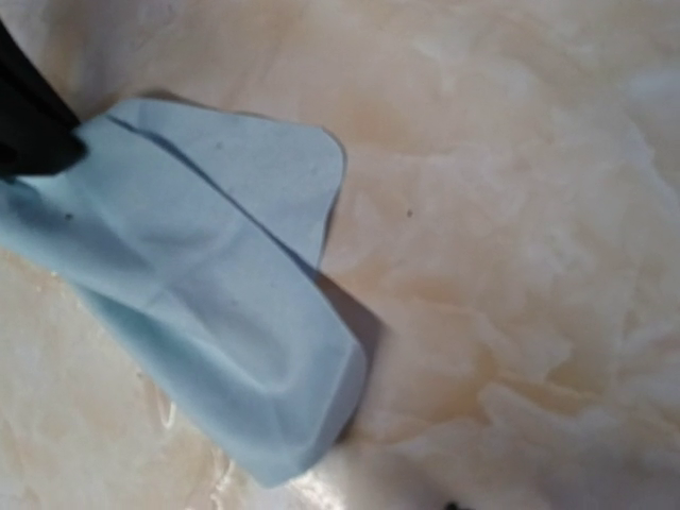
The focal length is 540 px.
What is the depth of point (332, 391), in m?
0.12
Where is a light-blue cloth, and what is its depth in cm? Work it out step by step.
Position in the image: (185, 228)
Opposite edges: (129, 352), (329, 137)
Size in the image = sqrt((329 - 129)**2 + (352 - 137)**2) = 294 px
Physical size ~ 7.9 cm
Depth = focal length * physical size / size in the image = 540 * 7.9 / 294 = 14.5 cm
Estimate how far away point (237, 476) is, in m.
0.14
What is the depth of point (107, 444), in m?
0.15
